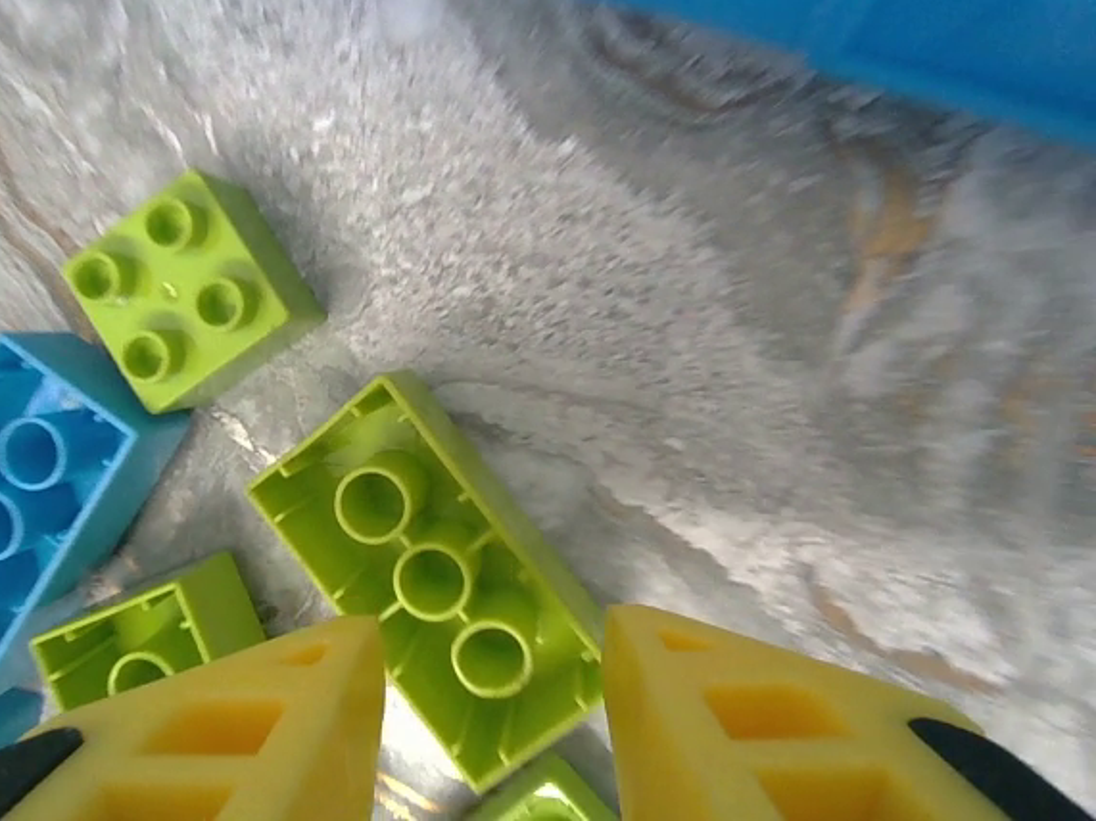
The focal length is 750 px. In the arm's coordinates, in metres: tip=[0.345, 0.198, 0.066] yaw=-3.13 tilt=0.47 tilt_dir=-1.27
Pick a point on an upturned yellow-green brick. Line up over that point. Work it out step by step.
Upturned yellow-green brick: at (423, 574)
Spot straight below the gripper: (520, 570)
Offset right in the image ≈ -0.016 m
Offset up in the image ≈ 0.000 m
Image right, in the arm's axes = (cos(yaw), sin(yaw)) = (cos(-3.13), sin(-3.13)) = (-1.000, -0.012)
Image up, in the arm's axes = (-sin(yaw), cos(yaw)) = (0.012, -1.000)
Move = offset right × image right + offset up × image up = -0.016 × (-1.000, -0.012) + 0.000 × (0.012, -1.000) = (0.016, 0.000) m
New position = tip + move = (0.345, 0.198) + (0.016, 0.000) = (0.361, 0.198) m
Length of the move = √(0.016² + 0.000²) = 0.016 m
Lined up to begin with (within 0.02 m)? 0.016 < 0.02, so yes
